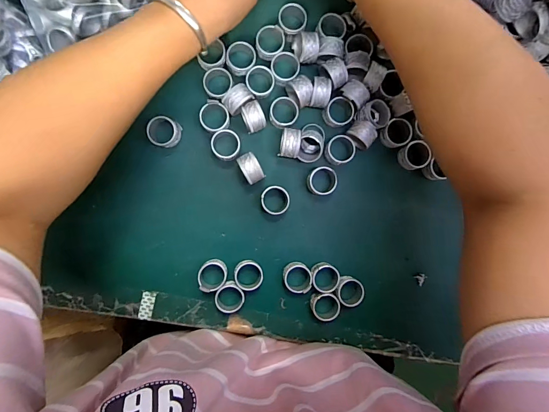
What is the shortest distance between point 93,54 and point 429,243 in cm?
33.7

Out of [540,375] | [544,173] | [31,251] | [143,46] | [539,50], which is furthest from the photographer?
[539,50]

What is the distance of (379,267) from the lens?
1.136 feet

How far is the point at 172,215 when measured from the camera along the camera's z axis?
1.068 ft

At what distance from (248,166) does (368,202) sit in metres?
0.134

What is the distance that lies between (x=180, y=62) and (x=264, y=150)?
11.1cm

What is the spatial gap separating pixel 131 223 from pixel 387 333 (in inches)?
11.19

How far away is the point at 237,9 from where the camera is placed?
26.0cm

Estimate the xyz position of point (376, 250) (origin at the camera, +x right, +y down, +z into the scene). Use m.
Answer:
(0.108, 0.047, 0.347)

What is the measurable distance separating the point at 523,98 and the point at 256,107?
19.7cm

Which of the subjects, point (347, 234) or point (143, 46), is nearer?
point (143, 46)

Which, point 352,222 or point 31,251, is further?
point 352,222

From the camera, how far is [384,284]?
345mm

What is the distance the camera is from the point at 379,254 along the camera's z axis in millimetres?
347

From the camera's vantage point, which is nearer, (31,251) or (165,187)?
(31,251)

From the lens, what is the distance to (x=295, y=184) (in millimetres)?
333

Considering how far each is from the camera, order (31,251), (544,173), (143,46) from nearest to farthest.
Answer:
(544,173)
(31,251)
(143,46)

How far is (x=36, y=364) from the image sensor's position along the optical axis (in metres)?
0.186

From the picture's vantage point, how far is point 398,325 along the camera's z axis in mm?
346

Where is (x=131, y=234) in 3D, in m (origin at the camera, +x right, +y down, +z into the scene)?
(-0.141, 0.028, 0.323)

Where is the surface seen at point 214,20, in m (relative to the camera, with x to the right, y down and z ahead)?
(-0.046, -0.142, 0.252)

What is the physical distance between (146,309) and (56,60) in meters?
0.227

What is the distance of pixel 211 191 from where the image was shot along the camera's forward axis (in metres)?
0.327
